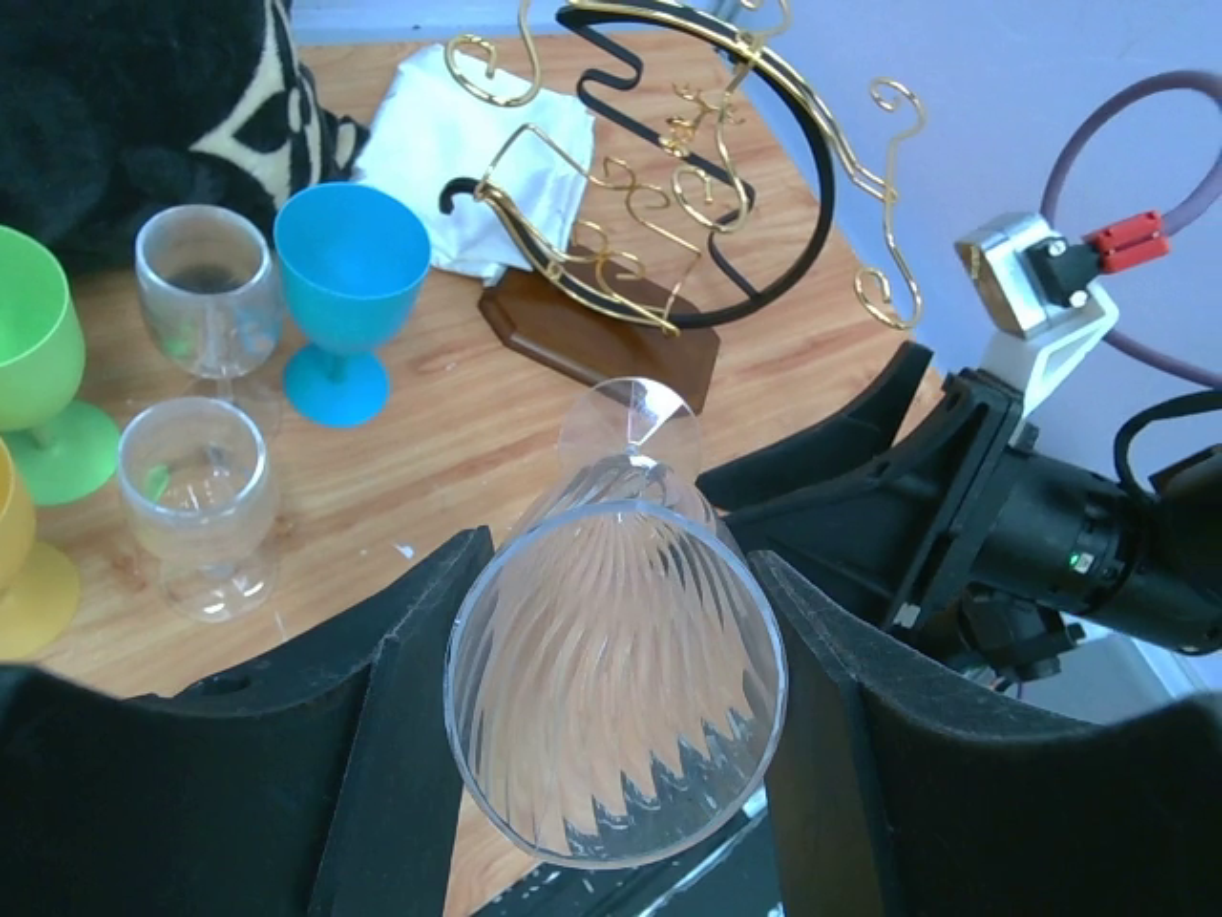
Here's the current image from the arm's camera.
Would the blue cup at (354, 249) mostly fit inside a crop of the image's right half?
(A) no
(B) yes
(A) no
With only leftward moves allowed in the camera's view, which of the blue cup at (354, 249) or the green cup at (62, 440) should be moved to close the gap between them?
(A) the green cup
(B) the blue cup
(B) the blue cup
Turn the image a quarter turn counterclockwise. Which of the yellow cup at (41, 581) or the green cup at (62, 440) would then be further left?
(A) the green cup
(B) the yellow cup
(A) the green cup
Cropping away the lower part of the picture bit by bit, which of the green cup at (62, 440) or the yellow cup at (41, 581) is the last to remain?
(A) the green cup
(B) the yellow cup
(A) the green cup
